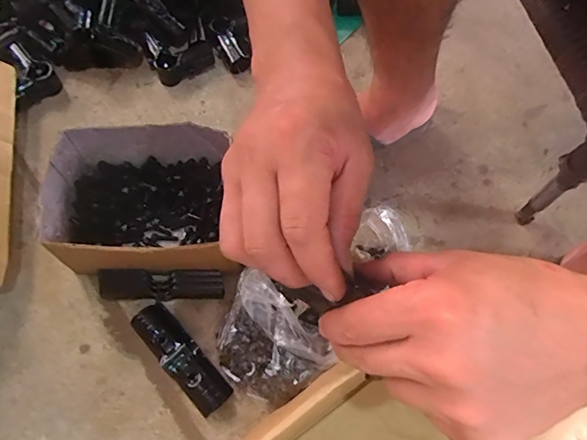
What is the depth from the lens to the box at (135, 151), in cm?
48.9
